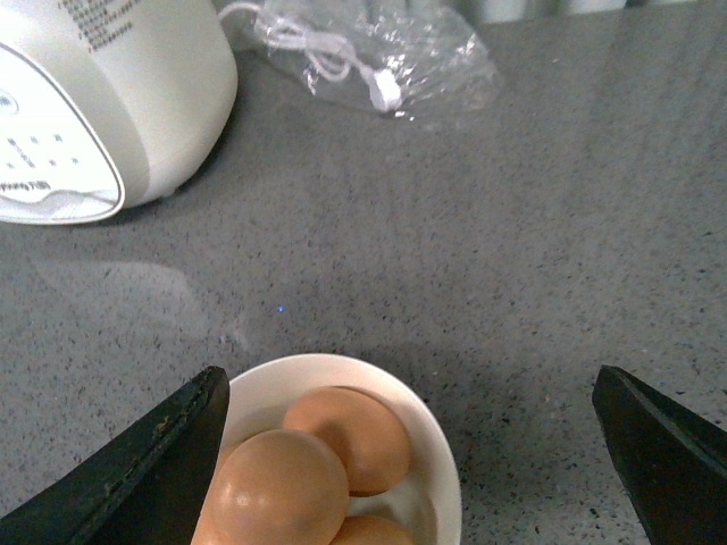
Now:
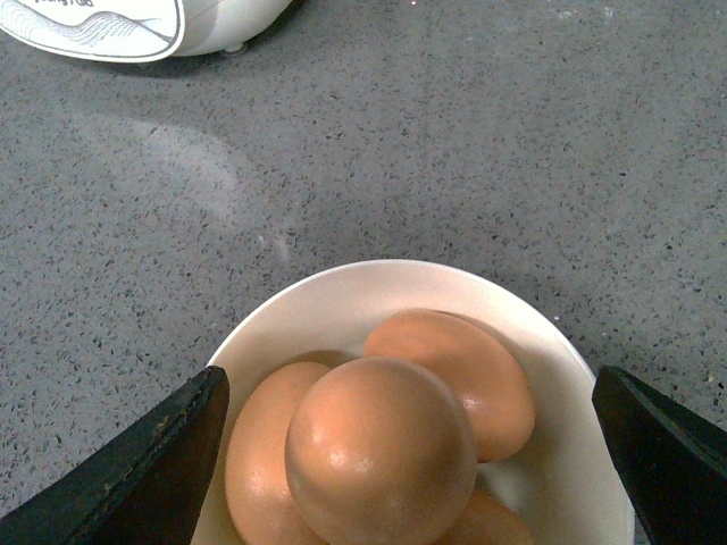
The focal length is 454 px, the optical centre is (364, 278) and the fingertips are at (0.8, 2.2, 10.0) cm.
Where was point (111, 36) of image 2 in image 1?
[66, 206]
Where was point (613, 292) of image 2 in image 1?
[475, 345]
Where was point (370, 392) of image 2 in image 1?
[265, 454]
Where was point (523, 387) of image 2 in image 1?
[396, 435]
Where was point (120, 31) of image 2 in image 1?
[73, 201]
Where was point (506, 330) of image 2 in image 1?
[385, 395]
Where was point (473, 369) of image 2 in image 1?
[357, 428]
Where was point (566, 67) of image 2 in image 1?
[428, 172]
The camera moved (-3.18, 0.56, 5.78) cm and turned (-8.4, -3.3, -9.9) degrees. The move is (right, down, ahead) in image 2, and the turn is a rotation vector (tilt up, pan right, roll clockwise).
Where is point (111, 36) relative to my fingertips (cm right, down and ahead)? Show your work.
Same point in image 1: (66, 206)
Lens distortion: small
Corrected for the turn = (66, 206) rotated by (8.4, 3.3, 9.9) degrees = (113, 91)
Disparity in y = 91 − 36 = 55 px
Pixels from centre = 91 − 278 = -187 px
Depth = (focal length × move down − pixels from centre × move ahead) ÷ disparity = (454 × 0.56 − (-187) × 5.78) ÷ 55 = (254.24 − (-1080.86)) ÷ 55 = 1335.1 ÷ 55 = 24.3 cm
Right of the camera ≈ -13.7 cm
Down from the camera ≈ -13.2 cm
Offset = (right, down, depth) − fingertips = (-13.7, -13.2, 24.3) − (0.8, 2.2, 10.0) = (-14.5, -15.4, 14.3) cm
Between the fingers? no
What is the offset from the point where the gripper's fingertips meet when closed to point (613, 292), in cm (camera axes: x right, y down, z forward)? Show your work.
Same point in image 1: (475, 345)
Lens distortion: small
Corrected for the turn = (475, 345) rotated by (8.4, 3.3, 9.9) degrees = (494, 299)
Disparity in x = 494 − 613 = -119 px
Pixels from centre = 494 − 364 = 130 px
Depth = (focal length × move right − pixels from centre × move ahead) ÷ disparity = (454 × (-3.18) − 130 × 5.78) ÷ (-119) = (-1443.72 − 751.4) ÷ (-119) = -2195.12 ÷ (-119) = 18.4 cm
Right of the camera = (x − centre x) × depth ÷ focal length = (613 − 364) × 18.4 ÷ 454 = 10.1 cm
Down from the camera = (y − centre y) × depth ÷ focal length = (292 − 278) × 18.4 ÷ 454 = 0.6 cm
Offset = (right, down, depth) − fingertips = (10.1, 0.6, 18.4) − (0.8, 2.2, 10.0) = (9.3, -1.6, 8.4) cm
Between the fingers? no
